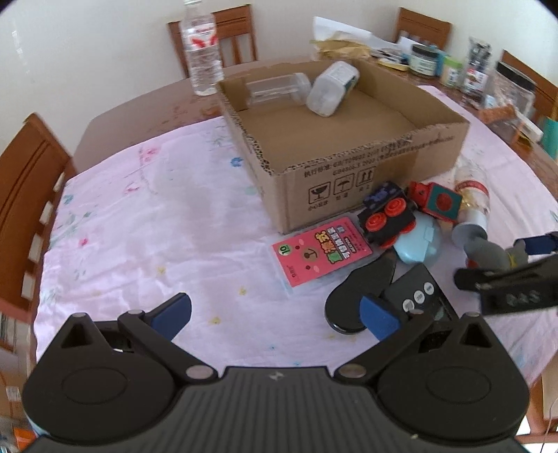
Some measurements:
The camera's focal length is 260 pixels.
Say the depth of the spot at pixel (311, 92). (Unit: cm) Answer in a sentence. The z-distance from the camera to the spot at pixel (311, 92) is 31.5 cm.
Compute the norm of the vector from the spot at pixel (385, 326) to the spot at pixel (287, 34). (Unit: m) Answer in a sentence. As the crow flies, the spot at pixel (385, 326) to the spot at pixel (287, 34) is 1.423 m.
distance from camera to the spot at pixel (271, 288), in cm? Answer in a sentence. From the lens, the spot at pixel (271, 288) is about 21.1 cm away.
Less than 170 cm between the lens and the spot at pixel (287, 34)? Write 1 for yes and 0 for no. 1
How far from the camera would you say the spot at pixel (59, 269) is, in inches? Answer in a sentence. Seen from the camera, the spot at pixel (59, 269) lies at a depth of 9.2 in.
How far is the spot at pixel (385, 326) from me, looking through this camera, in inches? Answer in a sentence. The camera sees the spot at pixel (385, 326) at a depth of 4.1 in.
